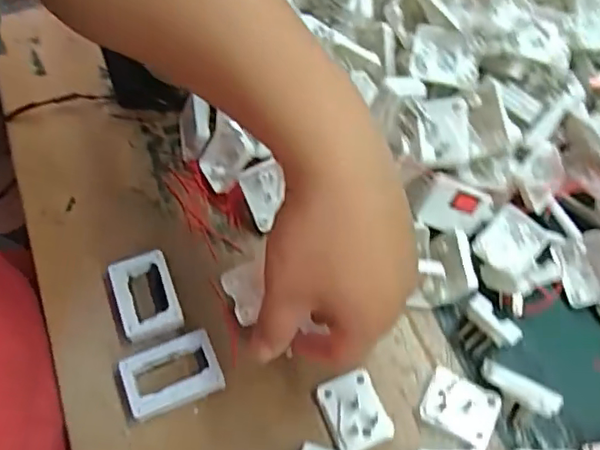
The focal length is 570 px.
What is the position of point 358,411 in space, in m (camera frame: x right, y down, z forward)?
(0.037, 0.120, 0.367)

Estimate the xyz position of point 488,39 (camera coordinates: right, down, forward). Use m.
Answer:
(0.134, -0.132, 0.407)

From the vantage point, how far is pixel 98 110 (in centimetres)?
49.4

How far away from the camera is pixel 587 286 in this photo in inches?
16.61

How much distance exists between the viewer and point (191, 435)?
37.1 cm

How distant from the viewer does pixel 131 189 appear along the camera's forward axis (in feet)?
1.487

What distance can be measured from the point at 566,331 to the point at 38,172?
427mm

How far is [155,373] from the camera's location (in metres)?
0.391

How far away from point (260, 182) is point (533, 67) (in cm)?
22.1

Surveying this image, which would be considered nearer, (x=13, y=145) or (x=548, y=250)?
(x=548, y=250)

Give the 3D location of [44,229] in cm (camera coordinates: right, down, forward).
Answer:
(-19.6, 0.4, 43.8)

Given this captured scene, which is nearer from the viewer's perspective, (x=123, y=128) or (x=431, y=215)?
(x=431, y=215)

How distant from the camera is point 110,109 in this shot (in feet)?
1.635

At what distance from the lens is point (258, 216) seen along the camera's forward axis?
0.441 meters

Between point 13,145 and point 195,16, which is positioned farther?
point 13,145

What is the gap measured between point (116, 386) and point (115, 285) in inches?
2.77

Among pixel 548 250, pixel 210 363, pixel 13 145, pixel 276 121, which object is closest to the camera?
pixel 276 121

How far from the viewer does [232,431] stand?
37.4cm

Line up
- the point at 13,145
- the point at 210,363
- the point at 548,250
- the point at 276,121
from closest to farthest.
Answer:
the point at 276,121 → the point at 210,363 → the point at 548,250 → the point at 13,145

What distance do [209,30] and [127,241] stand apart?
0.698ft

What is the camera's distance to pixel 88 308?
41.0 cm

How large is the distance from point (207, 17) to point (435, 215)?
0.737 feet

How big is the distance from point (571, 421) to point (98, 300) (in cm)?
34.6
